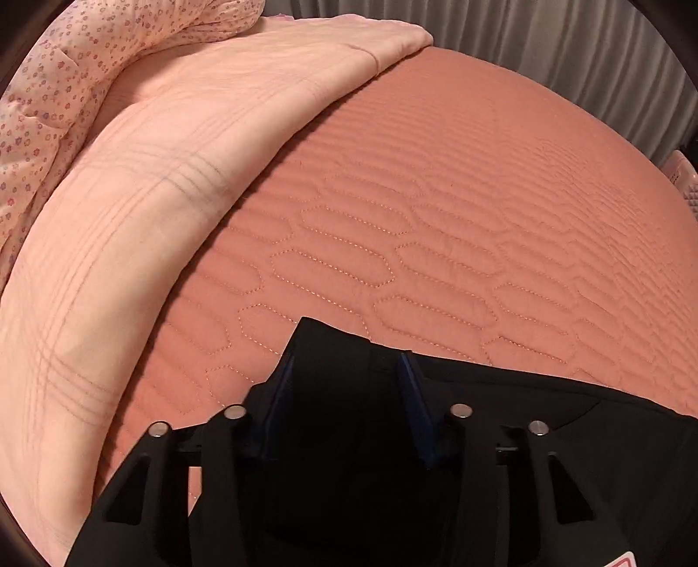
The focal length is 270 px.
Give an estimate of the distance between the spot at pixel <381, 461> and the spot at pixel <333, 172>. Reply in plain English. -> A string stretched from the spot at pixel <381, 461> to the spot at pixel <333, 172> would measure 7.8 inches.
How far from the camera would you say the spot at pixel <333, 172> is? Reply in plain English. -> The camera sees the spot at pixel <333, 172> at a depth of 7.8 inches.
Based on this photo, what's the distance between the spot at pixel <514, 85> and the spot at pixel <528, 397>? Reply in plain English. -> Straight-line distance, the spot at pixel <514, 85> to the spot at pixel <528, 397>: 25.7 inches.
If you stretched a string from the spot at pixel <521, 384> straight to the spot at pixel <261, 138>, how long would it be? Reply in plain English. -> The vector from the spot at pixel <521, 384> to the spot at pixel <261, 138> has a length of 9.7 inches.
What is the depth value of the spot at pixel <514, 85>? Reply in plain English. -> Measured from the camera, the spot at pixel <514, 85> is 15.5 inches away.
Quick one: depth of the spot at pixel <528, 397>? Reply in plain English. -> The distance between the camera and the spot at pixel <528, 397> comes out to 4.8 inches.
distance from camera to the spot at pixel <261, 138>? Reply in plain English. -> The camera depth at the spot at pixel <261, 138> is 7.1 inches.
